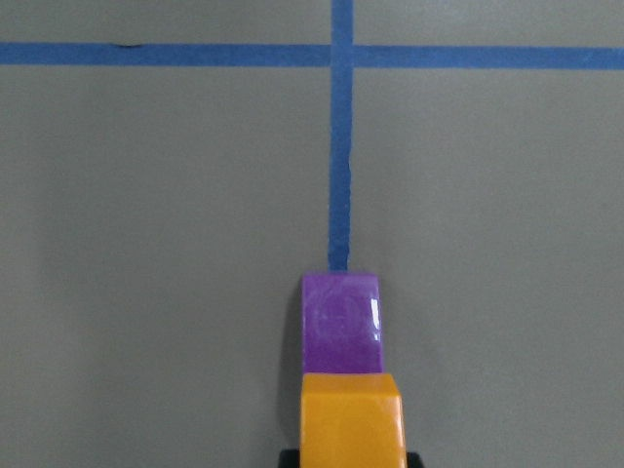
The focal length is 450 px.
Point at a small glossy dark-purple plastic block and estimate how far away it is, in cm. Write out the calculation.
Pixel: (341, 301)
Edge pixels: (303, 323), (380, 323)
Apparent size = 380 - 303 = 77 px
Actual size: about 3.1 cm
Distance = focal length * actual size / apparent size = 450 * 3.1 / 77 = 18.1 cm
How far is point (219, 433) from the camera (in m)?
0.206
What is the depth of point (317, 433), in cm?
13.6
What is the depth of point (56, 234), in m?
0.205
